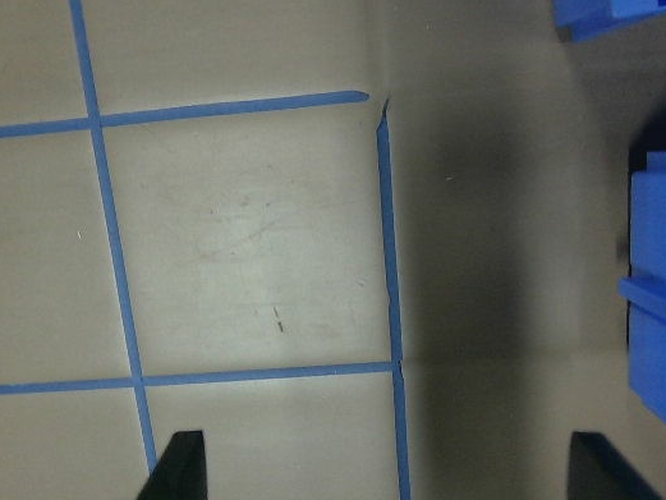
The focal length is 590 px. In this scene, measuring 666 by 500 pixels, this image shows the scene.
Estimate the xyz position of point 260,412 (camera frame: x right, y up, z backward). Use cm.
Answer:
(-6.7, -15.0, -54.5)

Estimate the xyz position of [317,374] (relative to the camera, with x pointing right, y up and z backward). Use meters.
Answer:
(-0.014, -0.112, -0.534)

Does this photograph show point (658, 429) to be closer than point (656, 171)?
No

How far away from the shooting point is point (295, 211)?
502 mm

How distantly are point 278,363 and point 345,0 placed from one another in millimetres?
312

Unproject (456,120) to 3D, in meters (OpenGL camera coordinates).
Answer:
(0.100, 0.104, -0.479)

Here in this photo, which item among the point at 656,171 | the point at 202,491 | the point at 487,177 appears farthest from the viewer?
the point at 487,177

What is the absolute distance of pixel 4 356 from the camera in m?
0.548

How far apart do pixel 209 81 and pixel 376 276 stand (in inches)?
8.44

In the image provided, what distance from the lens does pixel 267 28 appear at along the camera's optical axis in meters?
0.472

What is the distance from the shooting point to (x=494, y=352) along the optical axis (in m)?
0.519

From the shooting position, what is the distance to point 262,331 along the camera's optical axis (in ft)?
1.731

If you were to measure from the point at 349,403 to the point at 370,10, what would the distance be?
0.335 metres

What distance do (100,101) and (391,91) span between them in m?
0.241

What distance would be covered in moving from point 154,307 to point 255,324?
9.2cm

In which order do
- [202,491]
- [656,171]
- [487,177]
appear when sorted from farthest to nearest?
[487,177] → [656,171] → [202,491]

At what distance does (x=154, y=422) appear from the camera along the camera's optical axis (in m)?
0.554

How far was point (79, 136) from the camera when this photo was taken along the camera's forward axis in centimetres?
49.9

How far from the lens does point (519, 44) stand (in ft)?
1.522

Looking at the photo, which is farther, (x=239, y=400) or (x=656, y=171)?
(x=239, y=400)

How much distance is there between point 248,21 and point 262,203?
0.147 metres

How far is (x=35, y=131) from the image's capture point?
1.641ft

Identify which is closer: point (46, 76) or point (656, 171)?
point (656, 171)
